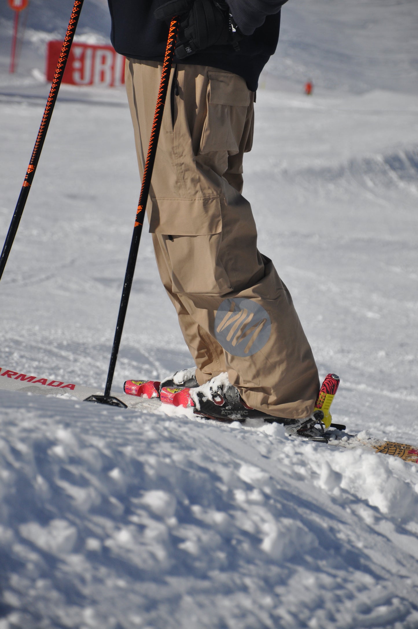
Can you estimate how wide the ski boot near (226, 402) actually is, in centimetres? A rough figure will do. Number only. 14
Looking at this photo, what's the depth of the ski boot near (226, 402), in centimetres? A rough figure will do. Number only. 209
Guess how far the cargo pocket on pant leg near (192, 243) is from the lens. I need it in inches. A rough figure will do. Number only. 77
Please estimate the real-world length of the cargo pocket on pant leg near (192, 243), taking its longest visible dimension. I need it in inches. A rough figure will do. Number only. 11
